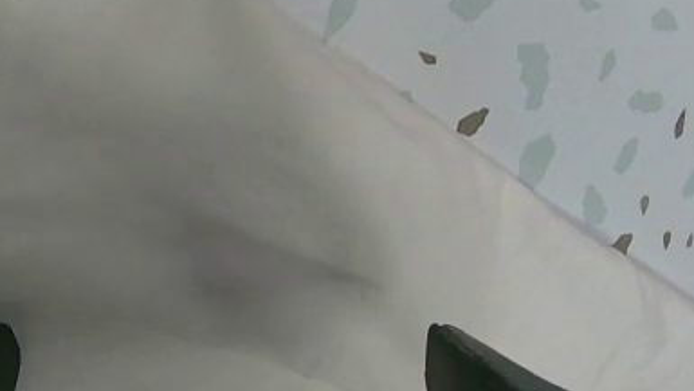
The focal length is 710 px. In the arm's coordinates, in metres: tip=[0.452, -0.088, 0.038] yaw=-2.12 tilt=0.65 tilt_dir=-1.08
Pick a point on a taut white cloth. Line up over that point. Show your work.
Taut white cloth: at (219, 231)
Where the gripper would land: (190, 303)
Error right in the image ≈ 0.007 m
Error up in the image ≈ 0.018 m
Image right, in the arm's axes = (cos(yaw), sin(yaw)) = (cos(-2.12), sin(-2.12)) = (-0.522, -0.853)
Image up, in the arm's axes = (-sin(yaw), cos(yaw)) = (0.853, -0.522)
Move = error right × image right + error up × image up = 0.007 × (-0.522, -0.853) + 0.018 × (0.853, -0.522) = (0.012, -0.015) m
Target = tip + move = (0.452, -0.088) + (0.012, -0.015) = (0.464, -0.103) m
Distance to move = √(0.012² + (-0.015)²) = 0.019 m
Lined up already (within 0.02 m)? 0.019 < 0.02, so yes
